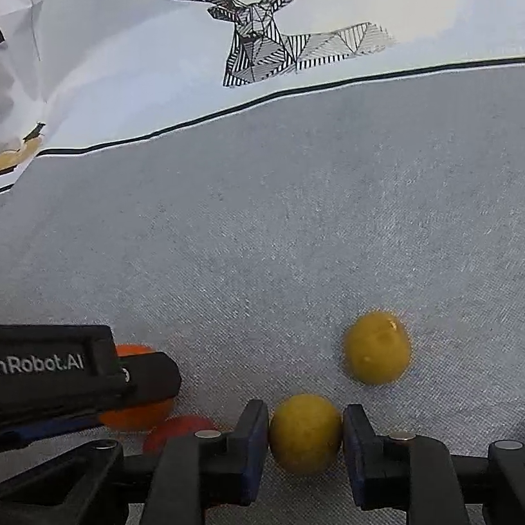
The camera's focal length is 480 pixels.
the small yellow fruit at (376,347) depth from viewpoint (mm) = 183
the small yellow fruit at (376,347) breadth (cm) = 2.6
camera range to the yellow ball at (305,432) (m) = 0.129
